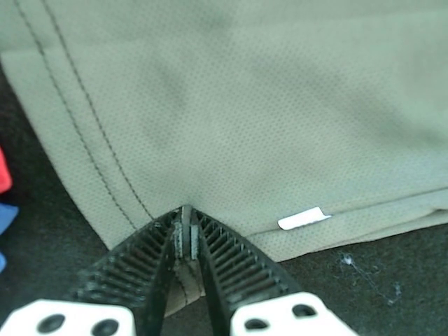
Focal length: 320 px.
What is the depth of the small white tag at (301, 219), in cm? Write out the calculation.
Physical span ≈ 2.1 cm
Edge pixels: (279, 227), (322, 212)
Span in the image = √((322 − 279)² + (227 − 212)²) = 46 px
Distance = focal length × physical span / span in the image = 320 × 2.1 / 46 = 14.6 cm
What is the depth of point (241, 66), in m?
0.136
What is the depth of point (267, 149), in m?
0.142
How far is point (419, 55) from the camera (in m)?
0.144
